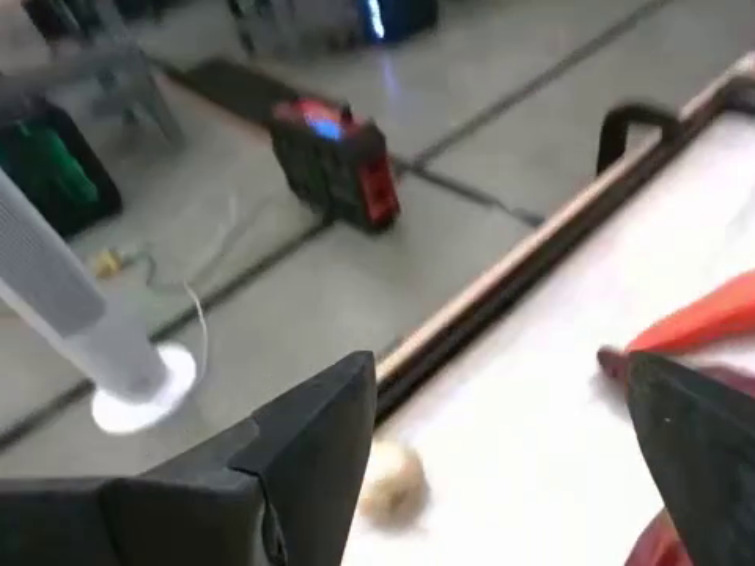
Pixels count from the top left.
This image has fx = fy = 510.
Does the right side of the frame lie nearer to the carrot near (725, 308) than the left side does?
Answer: Yes.
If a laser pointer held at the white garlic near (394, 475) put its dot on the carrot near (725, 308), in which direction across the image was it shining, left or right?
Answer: Right.
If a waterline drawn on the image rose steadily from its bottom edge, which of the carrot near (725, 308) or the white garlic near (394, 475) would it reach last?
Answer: The carrot.
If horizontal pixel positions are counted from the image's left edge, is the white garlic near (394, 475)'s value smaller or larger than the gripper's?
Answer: Smaller.
